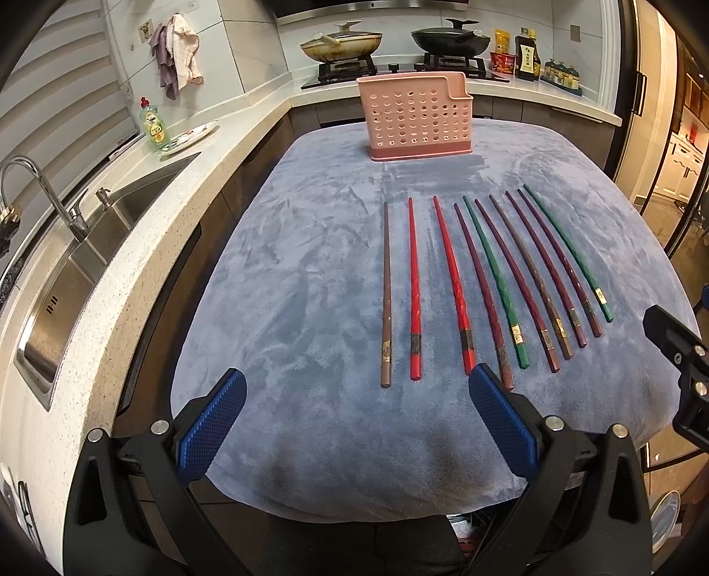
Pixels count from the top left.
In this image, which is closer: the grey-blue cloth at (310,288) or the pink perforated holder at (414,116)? the grey-blue cloth
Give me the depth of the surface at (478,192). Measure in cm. 33 cm
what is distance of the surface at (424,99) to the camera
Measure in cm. 34 cm
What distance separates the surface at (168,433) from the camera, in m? 0.06 m
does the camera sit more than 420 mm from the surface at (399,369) no
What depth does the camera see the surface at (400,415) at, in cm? 19 cm
